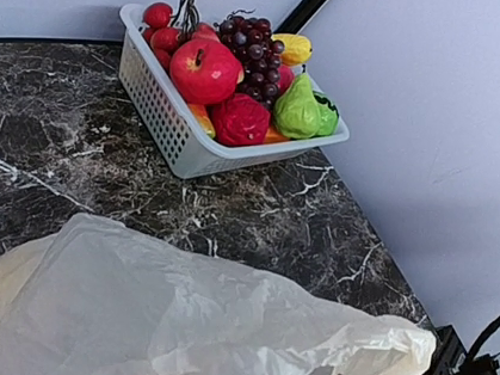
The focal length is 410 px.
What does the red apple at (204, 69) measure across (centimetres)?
6.9 centimetres.
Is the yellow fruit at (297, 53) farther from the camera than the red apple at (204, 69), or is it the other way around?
The yellow fruit.
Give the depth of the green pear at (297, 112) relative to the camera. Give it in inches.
20.3 inches.
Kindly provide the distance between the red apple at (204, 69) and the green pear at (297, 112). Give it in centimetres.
15.6 centimetres.
